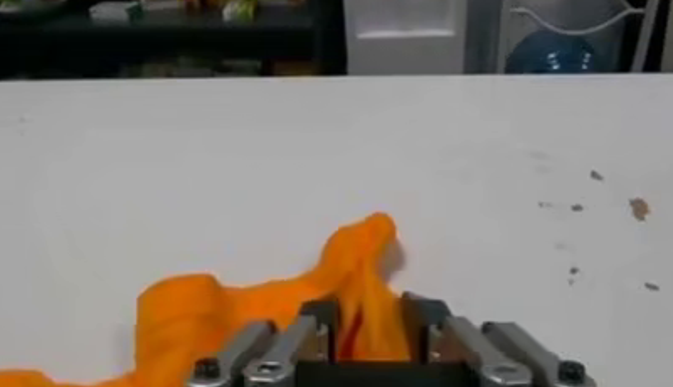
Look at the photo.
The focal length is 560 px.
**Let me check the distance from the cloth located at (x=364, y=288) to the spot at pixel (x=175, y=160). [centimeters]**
roughly 15.8 cm

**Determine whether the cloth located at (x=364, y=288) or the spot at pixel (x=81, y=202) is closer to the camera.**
The cloth located at (x=364, y=288) sits closer.

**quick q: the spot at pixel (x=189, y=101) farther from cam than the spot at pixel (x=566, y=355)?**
Yes

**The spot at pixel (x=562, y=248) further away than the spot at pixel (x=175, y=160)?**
No

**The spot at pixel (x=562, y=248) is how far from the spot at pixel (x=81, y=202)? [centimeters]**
Just about 25.5 cm.

